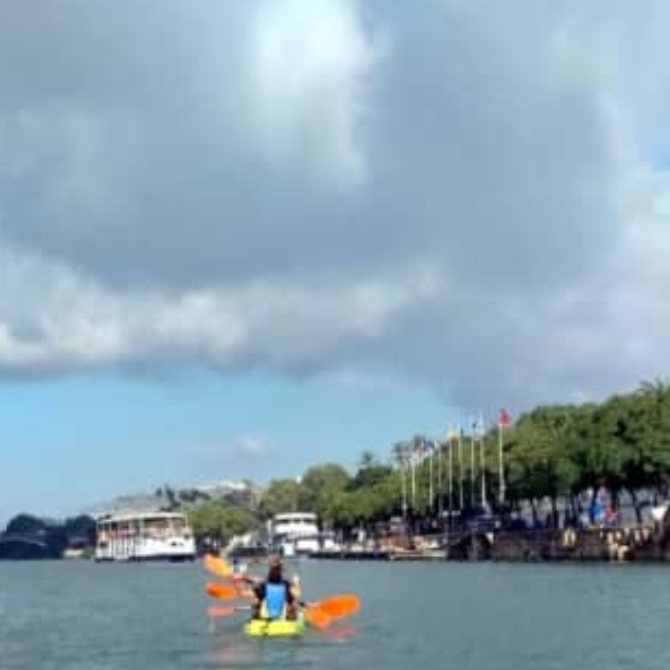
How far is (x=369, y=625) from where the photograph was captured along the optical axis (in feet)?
140

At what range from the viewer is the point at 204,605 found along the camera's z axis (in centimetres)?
6185

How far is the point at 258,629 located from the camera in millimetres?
35433

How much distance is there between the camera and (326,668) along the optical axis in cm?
2946

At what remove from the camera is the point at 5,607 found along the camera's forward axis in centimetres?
6975

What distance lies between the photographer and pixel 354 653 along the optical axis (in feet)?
108

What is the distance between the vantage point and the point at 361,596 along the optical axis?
63977 mm
